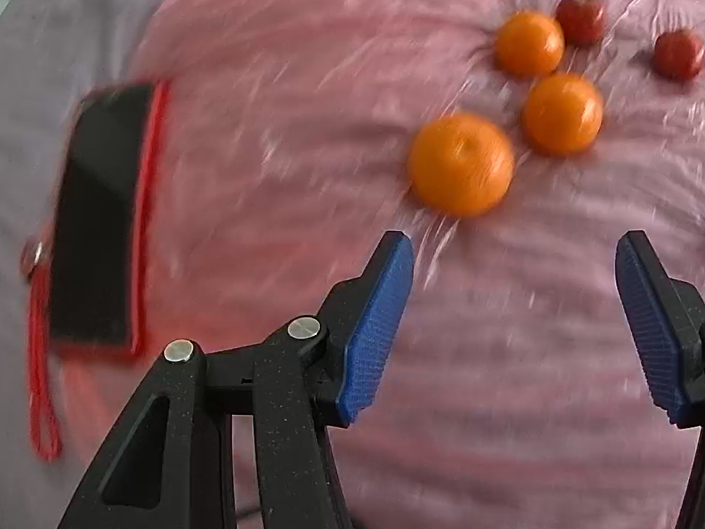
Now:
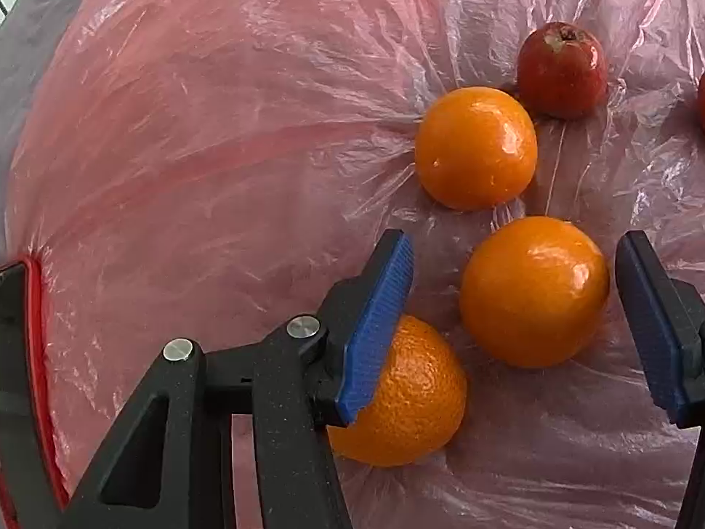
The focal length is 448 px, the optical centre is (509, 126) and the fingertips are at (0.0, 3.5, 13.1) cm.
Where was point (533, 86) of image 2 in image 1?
[564, 21]
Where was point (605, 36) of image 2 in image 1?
[607, 7]
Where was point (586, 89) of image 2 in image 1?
[593, 28]
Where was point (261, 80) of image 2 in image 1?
out of view
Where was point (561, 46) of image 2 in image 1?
[583, 2]
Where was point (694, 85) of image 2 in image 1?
[653, 42]
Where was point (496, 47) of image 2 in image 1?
[543, 0]
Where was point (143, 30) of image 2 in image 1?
out of view
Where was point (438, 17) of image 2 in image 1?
out of view
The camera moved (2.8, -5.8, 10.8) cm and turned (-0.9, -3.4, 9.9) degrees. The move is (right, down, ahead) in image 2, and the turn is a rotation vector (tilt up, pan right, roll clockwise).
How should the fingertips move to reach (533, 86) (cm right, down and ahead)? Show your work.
Same point in image 1: (564, 21)
Lens distortion: small
Corrected for the turn = (564, 21) rotated by (0.9, 3.4, -9.9) degrees = (572, 2)
Parallax in y = 2 - 86 = -84 px
Pixels from centre = 2 - 126 = -124 px
Depth = (focal length * move down - pixels from centre * move ahead) / parallax = (448 * (-5.8) - (-124) * 10.8) / (-84) = (-2598.4 - (-1339.2)) / (-84) = -1259.2 / (-84) = 15.0 cm
Right of the camera = (x - centre x) * depth / focal length = (533 - 509) * 15.0 / 448 = 0.8 cm
Down from the camera = (y - centre y) * depth / focal length = (86 - 126) * 15.0 / 448 = -1.3 cm
From the fingertips = (right, down, depth) - fingertips = (0.8, -1.3, 15.0) - (0.0, 3.5, 13.1) = (0.8, -4.8, 1.9) cm
Between the fingers? no
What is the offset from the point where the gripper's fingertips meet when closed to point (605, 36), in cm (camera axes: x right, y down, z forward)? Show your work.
Same point in image 1: (607, 7)
Lens distortion: too large to triangulate
Depth ≈ 16.9 cm
Right of the camera = (x - centre x) * depth / focal length = (605 - 509) * 16.9 / 448 = 3.6 cm
Down from the camera = (y - centre y) * depth / focal length = (36 - 126) * 16.9 / 448 = -3.4 cm
From the fingertips = (right, down, depth) - fingertips = (3.6, -3.4, 16.9) - (0.0, 3.5, 13.1) = (3.6, -6.9, 3.8) cm
Between the fingers? no
